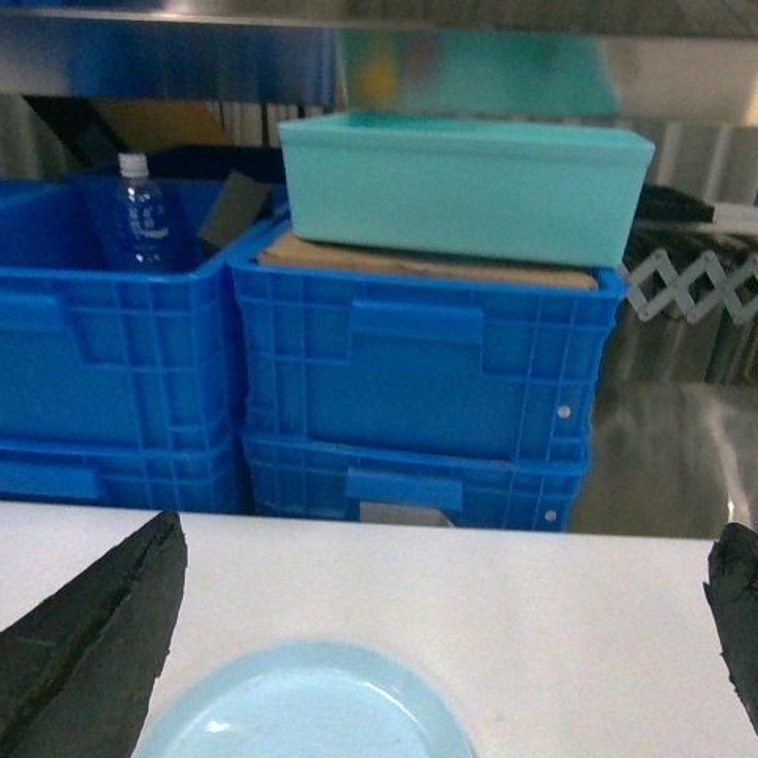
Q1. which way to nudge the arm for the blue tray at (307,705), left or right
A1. Left, I think.

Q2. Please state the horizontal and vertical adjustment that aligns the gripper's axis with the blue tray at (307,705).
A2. Go 6.2 cm left and 28.5 cm down.

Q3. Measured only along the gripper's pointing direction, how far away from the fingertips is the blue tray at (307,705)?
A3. Around 15.9 cm to go.

